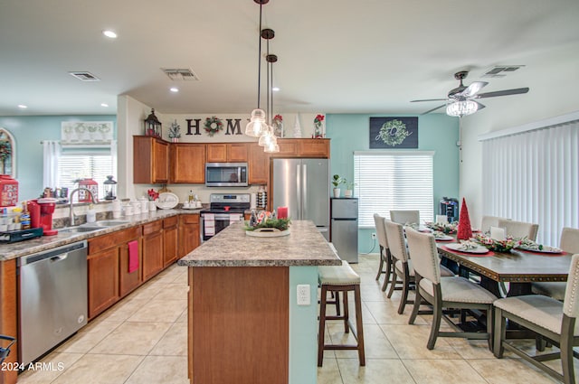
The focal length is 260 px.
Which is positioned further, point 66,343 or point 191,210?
point 191,210

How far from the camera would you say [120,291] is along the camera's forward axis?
3.02 metres

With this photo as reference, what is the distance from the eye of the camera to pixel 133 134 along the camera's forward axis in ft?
14.3

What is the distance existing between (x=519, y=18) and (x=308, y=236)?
8.51 ft

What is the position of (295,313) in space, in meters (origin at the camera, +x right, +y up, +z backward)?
(0.04, -0.75, -1.61)

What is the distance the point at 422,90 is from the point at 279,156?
101 inches

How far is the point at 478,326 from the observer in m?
2.46

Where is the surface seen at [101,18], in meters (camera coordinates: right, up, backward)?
(-1.60, 1.48, -2.24)

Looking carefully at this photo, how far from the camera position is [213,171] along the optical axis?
16.7 feet

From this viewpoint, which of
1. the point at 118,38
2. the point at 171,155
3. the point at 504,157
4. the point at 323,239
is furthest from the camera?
the point at 171,155

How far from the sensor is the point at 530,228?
2.90 meters

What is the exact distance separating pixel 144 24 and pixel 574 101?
482cm

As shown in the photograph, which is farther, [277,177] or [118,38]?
[277,177]

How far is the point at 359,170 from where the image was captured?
5.28 metres

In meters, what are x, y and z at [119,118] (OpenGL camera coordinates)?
(-2.70, 1.17, -4.18)

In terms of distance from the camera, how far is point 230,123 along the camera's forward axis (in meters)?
5.33

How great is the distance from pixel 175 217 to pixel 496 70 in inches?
199

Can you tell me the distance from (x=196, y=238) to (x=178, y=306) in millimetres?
1813

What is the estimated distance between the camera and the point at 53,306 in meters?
2.12

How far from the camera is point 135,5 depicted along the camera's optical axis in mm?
2074

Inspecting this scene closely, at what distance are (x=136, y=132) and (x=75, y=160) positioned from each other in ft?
7.24

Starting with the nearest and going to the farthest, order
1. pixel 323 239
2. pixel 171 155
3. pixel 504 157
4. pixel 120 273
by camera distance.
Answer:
pixel 323 239
pixel 120 273
pixel 504 157
pixel 171 155

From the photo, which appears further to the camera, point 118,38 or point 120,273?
point 120,273
